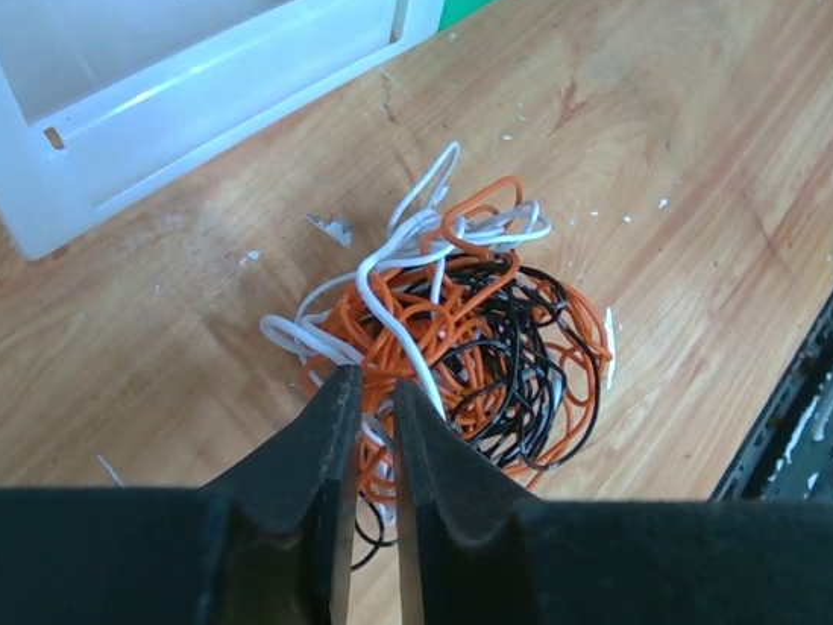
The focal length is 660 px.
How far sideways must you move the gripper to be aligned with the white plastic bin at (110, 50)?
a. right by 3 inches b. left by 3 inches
b
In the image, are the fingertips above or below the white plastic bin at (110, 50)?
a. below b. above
a
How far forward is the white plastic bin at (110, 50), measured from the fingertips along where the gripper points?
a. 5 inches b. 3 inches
b
